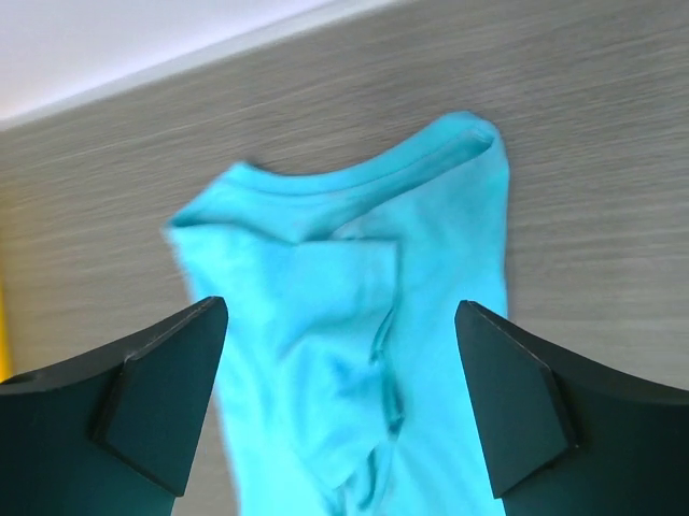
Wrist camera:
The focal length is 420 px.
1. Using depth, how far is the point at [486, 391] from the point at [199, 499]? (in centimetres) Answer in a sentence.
Taking depth into account, the point at [486, 391] and the point at [199, 499] are 34.4 centimetres apart.
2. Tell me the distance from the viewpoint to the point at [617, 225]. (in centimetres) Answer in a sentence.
The point at [617, 225] appears at a camera distance of 22.8 centimetres.
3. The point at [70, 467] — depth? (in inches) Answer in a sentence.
The distance from the camera to the point at [70, 467] is 2.7 inches.
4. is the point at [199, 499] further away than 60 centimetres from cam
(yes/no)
No.
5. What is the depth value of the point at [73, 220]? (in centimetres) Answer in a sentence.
The point at [73, 220] is at a depth of 40.9 centimetres.
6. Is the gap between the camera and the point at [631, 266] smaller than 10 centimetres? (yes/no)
No.
